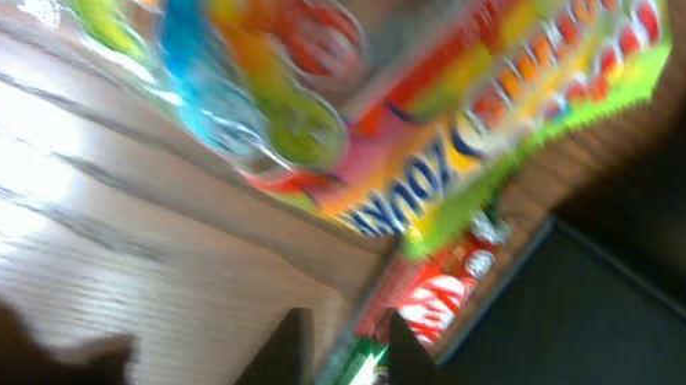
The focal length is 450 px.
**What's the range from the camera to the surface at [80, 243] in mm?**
131

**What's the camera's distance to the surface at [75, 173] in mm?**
121

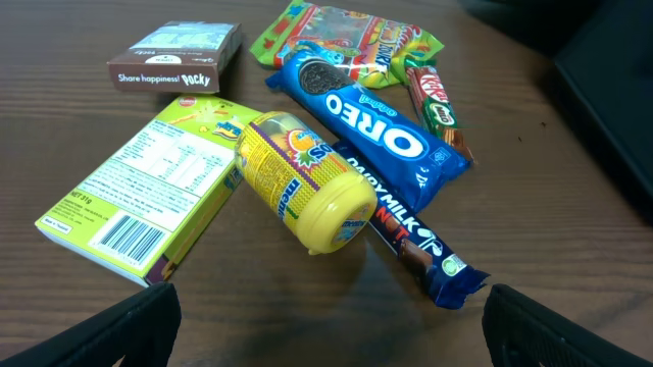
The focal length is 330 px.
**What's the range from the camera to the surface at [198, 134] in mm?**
244

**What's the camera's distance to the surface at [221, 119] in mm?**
255

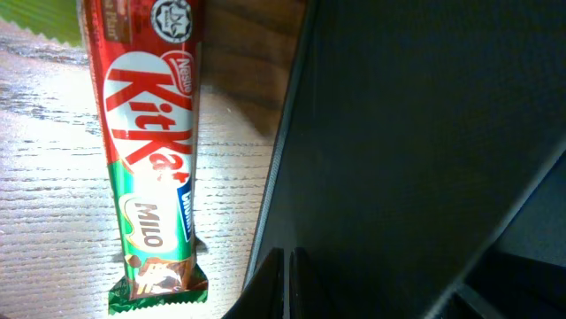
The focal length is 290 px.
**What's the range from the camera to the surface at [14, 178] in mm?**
94

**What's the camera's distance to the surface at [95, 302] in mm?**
133

